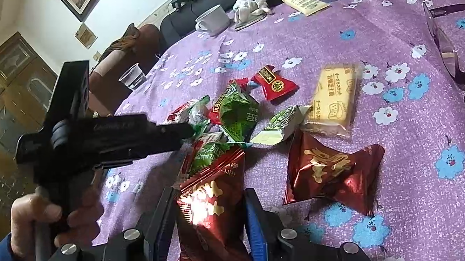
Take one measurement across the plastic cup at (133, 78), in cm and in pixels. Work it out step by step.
Actual size ≈ 6.6 cm
Endpoints: (125, 86), (142, 70)
Size in pixels = sqrt((142 - 125)^2 + (86 - 70)^2) = 23 px
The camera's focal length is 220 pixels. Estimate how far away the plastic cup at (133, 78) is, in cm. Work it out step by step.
Depth = focal length * actual size / size in pixels = 220 * 6.6 / 23 = 63.1 cm
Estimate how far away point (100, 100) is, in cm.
137.8
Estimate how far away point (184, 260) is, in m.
0.096
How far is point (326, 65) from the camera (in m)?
0.203
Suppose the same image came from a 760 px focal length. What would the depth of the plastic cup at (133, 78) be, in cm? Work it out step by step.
Depth = focal length * actual size / size in pixels = 760 * 6.6 / 23 = 218.1 cm
